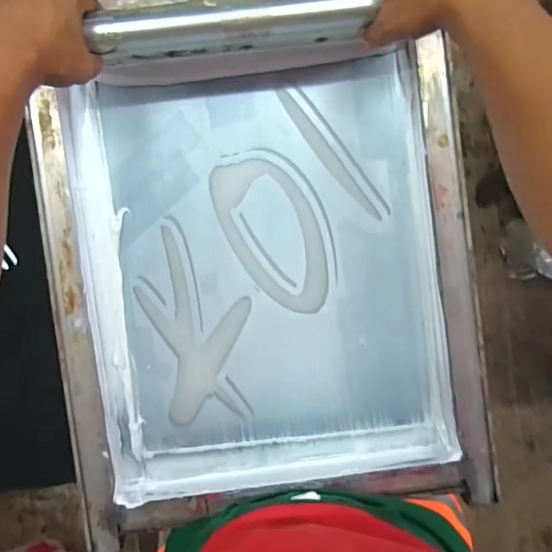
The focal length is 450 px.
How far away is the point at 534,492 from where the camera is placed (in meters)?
1.60

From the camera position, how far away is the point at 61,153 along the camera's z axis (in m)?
0.48

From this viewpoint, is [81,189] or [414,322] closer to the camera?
[81,189]

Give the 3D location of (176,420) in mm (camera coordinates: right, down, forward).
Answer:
(-123, 173, 565)

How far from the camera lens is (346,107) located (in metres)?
0.52

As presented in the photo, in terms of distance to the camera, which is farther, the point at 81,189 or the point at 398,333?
the point at 398,333

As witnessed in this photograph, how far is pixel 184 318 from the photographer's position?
54.4cm

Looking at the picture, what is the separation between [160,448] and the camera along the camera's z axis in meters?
0.57

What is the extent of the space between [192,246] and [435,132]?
1.018 feet

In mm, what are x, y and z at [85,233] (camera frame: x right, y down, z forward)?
(-229, -53, 518)

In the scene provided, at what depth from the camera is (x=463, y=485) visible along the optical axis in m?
0.58

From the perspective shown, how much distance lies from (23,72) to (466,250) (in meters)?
0.48

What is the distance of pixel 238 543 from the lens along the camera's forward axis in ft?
1.28

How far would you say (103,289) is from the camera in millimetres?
531

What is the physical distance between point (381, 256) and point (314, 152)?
0.15m

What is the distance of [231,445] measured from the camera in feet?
1.88

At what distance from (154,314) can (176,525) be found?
0.811 feet

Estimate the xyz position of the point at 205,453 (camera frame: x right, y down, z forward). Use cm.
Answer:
(-9.1, 21.8, 58.4)

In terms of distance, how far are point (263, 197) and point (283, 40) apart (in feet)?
0.57

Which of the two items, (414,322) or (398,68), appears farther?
(414,322)

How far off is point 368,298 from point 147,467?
341 millimetres
